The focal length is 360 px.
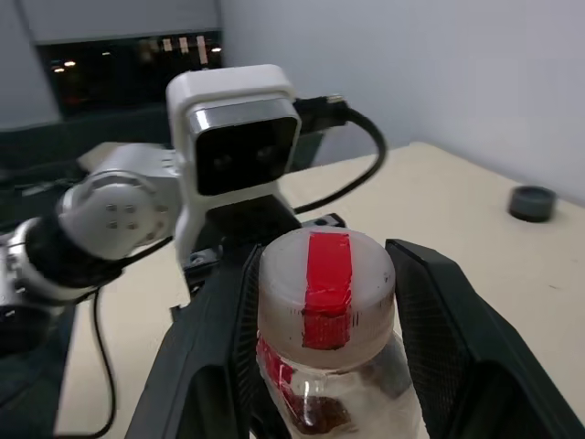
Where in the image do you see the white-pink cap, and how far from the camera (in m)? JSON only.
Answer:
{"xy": [325, 292], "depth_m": 0.083}

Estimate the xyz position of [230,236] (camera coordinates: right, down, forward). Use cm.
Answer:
(-2.5, 0.7, 15.9)

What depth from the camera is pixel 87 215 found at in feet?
0.74

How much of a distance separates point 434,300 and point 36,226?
265 mm

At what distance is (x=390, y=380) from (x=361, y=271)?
1.36 inches

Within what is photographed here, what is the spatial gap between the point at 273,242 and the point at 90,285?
21.2 cm

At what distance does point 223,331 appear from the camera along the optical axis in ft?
0.21

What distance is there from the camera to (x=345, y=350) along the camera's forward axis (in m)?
0.09

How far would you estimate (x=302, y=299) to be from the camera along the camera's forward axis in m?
0.08

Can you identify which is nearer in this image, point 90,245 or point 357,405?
point 357,405

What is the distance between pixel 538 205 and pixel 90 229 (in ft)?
1.90

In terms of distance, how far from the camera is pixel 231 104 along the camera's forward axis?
130 mm

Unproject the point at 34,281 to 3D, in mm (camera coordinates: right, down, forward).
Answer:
(-171, 41, 241)

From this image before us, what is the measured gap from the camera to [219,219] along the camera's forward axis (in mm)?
164

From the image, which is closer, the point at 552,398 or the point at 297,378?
the point at 552,398

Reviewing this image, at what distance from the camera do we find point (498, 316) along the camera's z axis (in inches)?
2.65

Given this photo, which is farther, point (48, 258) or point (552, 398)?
point (48, 258)

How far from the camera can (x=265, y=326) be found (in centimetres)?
9.3
